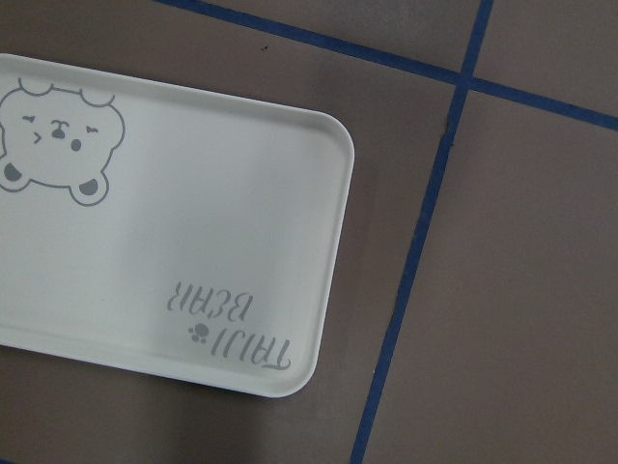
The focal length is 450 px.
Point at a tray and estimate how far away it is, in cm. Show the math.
Position in the image: (172, 213)
Endpoints: (128, 368), (181, 87)
Size in the image = sqrt((181 - 128)^2 + (368 - 87)^2) = 286 px
Real size ≈ 22.6 cm
Distance = focal length * real size / size in the image = 450 * 22.6 / 286 = 35.6 cm
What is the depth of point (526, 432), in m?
0.358
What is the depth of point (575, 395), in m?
0.358
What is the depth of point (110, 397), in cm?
35.8
